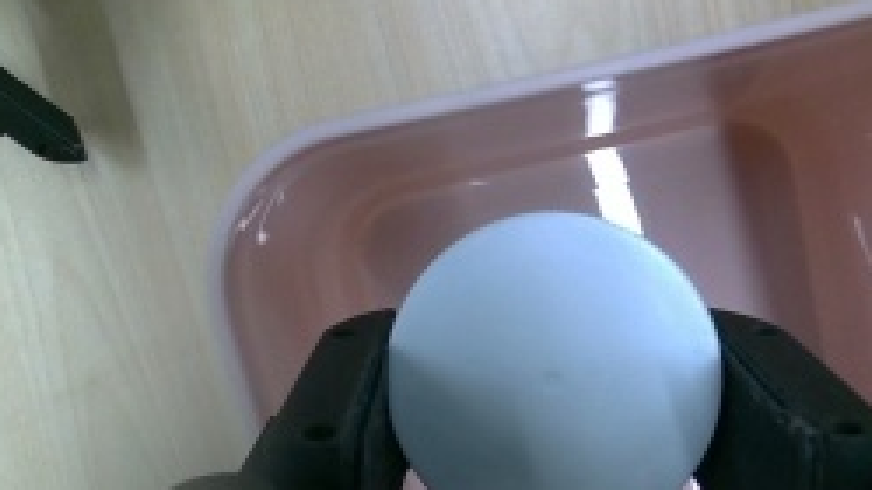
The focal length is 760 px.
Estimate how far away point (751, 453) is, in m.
0.083
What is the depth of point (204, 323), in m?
0.246
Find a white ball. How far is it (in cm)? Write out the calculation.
Location: (555, 358)
Opposite edges: (390, 379), (719, 379)
Apparent size = 719 − 390 = 329 px
Actual size ≈ 3.8 cm
Depth = focal length × actual size ÷ apparent size = 760 × 3.8 ÷ 329 = 8.8 cm
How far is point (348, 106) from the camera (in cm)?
23.8
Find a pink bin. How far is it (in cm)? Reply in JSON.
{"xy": [772, 134], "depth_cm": 24.2}
